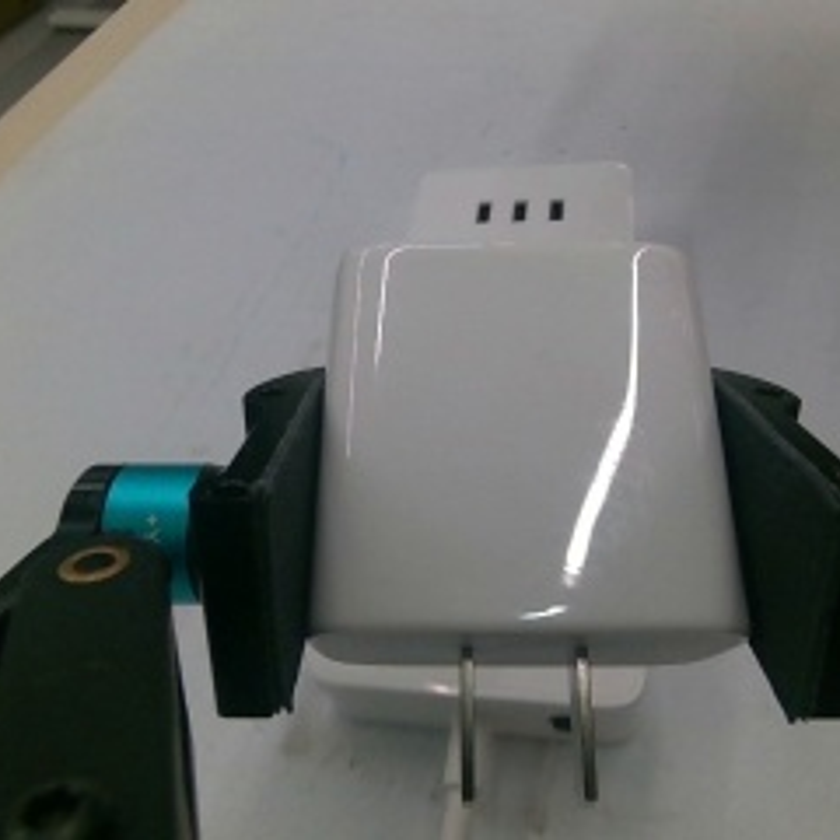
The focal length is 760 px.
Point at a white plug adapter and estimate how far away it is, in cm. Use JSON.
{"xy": [523, 540], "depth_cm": 8.9}
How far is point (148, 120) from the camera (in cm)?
44.4
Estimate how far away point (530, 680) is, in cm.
18.5
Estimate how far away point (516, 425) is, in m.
0.093
